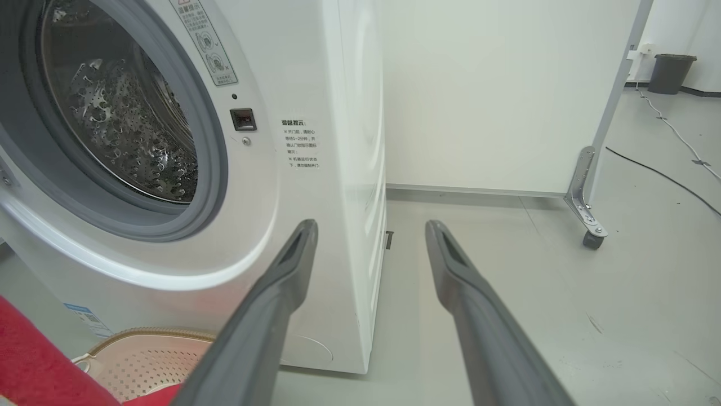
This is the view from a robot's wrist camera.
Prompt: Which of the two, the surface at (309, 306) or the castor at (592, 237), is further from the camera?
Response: The castor at (592, 237).

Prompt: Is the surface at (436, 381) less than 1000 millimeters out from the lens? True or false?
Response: True.

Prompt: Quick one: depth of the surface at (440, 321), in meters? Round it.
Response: 0.60 meters.

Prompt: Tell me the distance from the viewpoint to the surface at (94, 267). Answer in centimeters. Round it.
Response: 41 centimeters.

